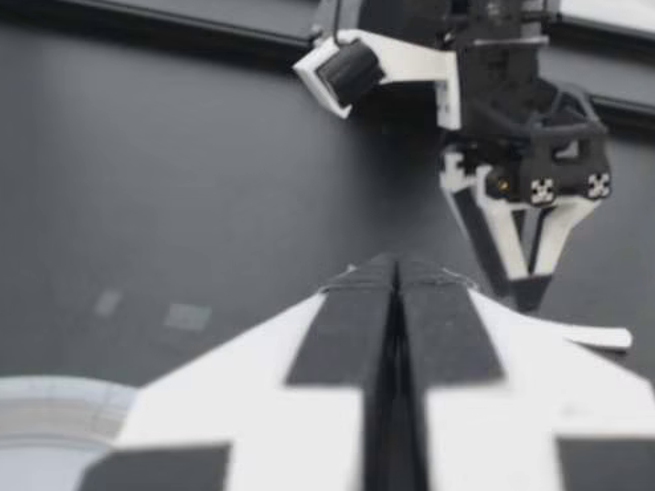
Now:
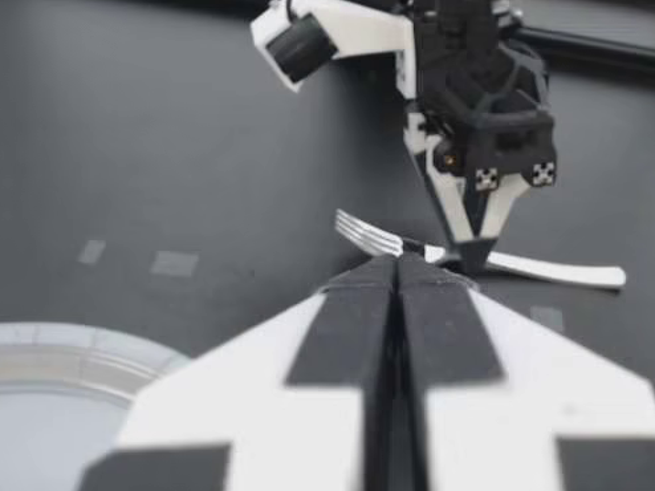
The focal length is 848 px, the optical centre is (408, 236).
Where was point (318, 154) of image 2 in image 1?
[331, 209]
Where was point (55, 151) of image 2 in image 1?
[73, 202]
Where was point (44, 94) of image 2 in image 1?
[65, 145]
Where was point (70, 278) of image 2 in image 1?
[86, 330]
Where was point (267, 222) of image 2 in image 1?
[279, 277]
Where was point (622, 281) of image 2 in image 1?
[628, 344]
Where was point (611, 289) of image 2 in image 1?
[618, 351]
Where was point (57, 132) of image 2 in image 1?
[76, 182]
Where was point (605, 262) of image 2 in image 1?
[613, 323]
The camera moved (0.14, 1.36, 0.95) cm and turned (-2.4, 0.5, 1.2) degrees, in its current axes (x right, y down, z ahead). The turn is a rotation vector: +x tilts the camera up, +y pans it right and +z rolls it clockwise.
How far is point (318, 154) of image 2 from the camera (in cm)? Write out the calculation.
Same point in image 1: (331, 209)
Lens distortion: small
With the camera's turn undone = (331, 209) rotated by (2.4, -0.5, -1.2) degrees = (322, 175)
Shift in y = 175 − 154 = 21 px
Pixels from centre = 175 − 236 = -61 px
Depth = (focal length × move down − pixels from centre × move ahead) / shift = (848 × 1.36 − (-61) × 0.95) / 21 = (1153.28 − (-57.95)) / 21 = 1211.23 / 21 = 57.7 cm
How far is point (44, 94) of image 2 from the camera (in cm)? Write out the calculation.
Same point in image 1: (65, 145)
Lens distortion: small
With the camera's turn undone = (65, 145) rotated by (2.4, -0.5, -1.2) degrees = (52, 116)
Shift in y = 116 − 94 = 22 px
Pixels from centre = 116 − 236 = -120 px
Depth = (focal length × move down − pixels from centre × move ahead) / shift = (848 × 1.36 − (-120) × 0.95) / 22 = (1153.28 − (-114)) / 22 = 1267.28 / 22 = 57.6 cm
